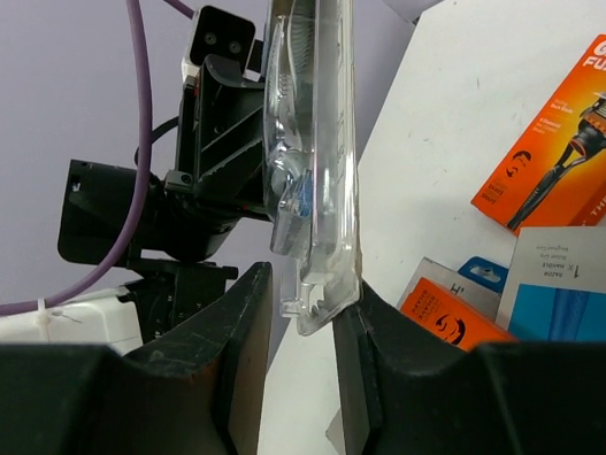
**What is the distance between the point at (551, 41) and the point at (257, 386), measured point to point? In millimetres, please. Answer in a sentence.**
A string stretched from the point at (551, 41) to the point at (257, 386) would measure 482 mm.

**between the point at (547, 15) and the point at (493, 202) which is further from camera
Answer in a sentence.**
In terms of distance to the camera, between the point at (547, 15) and the point at (493, 202) the larger belongs to the point at (547, 15).

**Depth estimate for the point at (512, 22), please. In millimetres, please. Answer in a sentence.**
The camera is separated from the point at (512, 22) by 514 mm.

